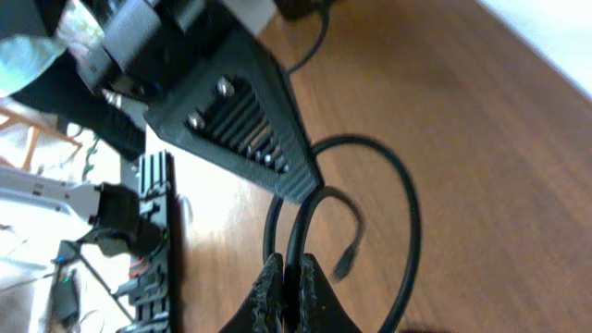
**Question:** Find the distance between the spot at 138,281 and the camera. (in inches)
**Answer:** 18.7 in

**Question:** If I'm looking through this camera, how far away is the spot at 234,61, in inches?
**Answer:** 5.3 in

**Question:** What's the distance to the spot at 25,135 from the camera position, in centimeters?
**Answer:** 182.2 cm

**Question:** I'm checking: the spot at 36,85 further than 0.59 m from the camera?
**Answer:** yes

